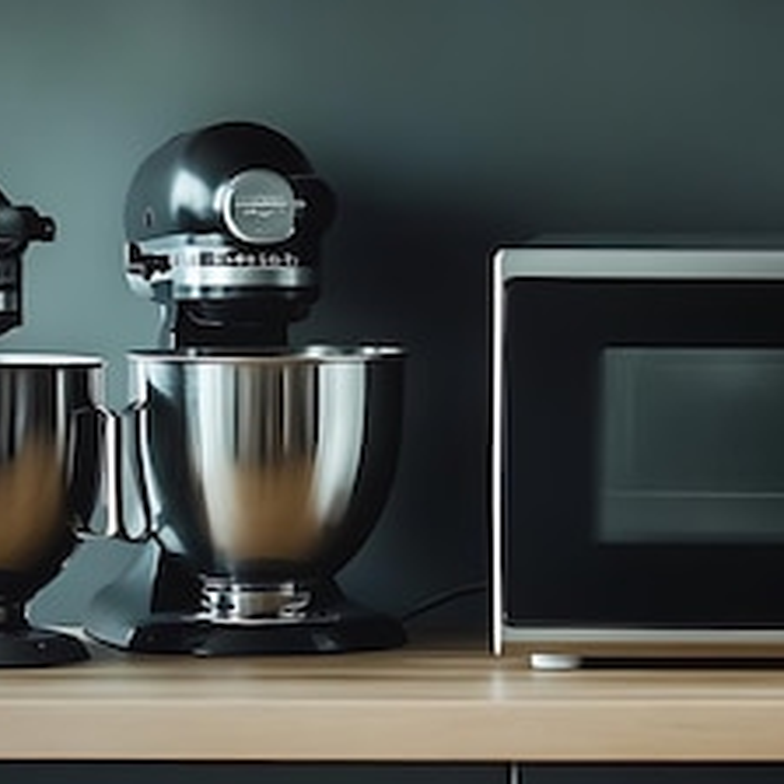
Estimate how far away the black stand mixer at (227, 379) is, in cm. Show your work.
Opposite edges: (251, 121), (244, 653)
True span ≈ 39.2 cm
Apparent span = √((251 − 244)² + (653 − 121)²) = 532 px
Focal length ≈ 2930 px
Depth = focal length × true span ÷ apparent span = 2930 × 39.2 ÷ 532 = 215.9 cm
